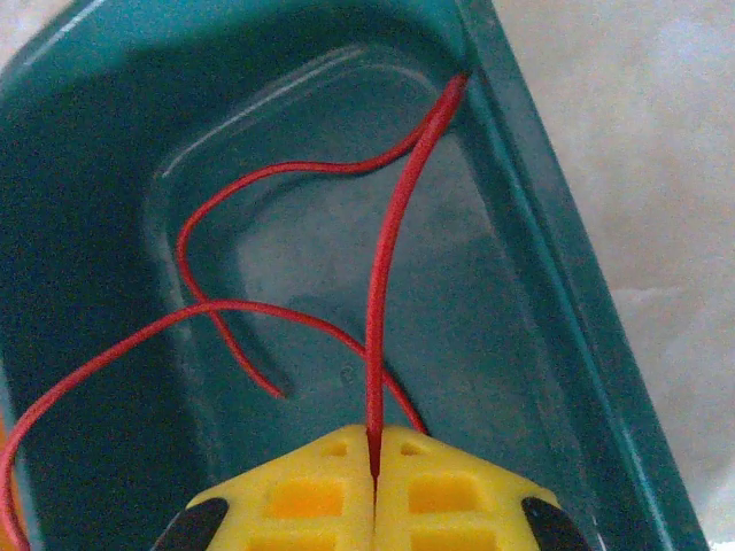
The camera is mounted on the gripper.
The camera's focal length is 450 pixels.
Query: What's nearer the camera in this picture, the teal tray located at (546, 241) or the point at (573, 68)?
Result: teal tray located at (546, 241)
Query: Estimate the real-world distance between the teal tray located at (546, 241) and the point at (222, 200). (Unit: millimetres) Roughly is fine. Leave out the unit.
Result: 135
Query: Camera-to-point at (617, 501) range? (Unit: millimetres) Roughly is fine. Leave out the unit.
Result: 122
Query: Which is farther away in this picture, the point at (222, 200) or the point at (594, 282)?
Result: point at (222, 200)
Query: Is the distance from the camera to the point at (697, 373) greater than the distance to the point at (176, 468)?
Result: No.
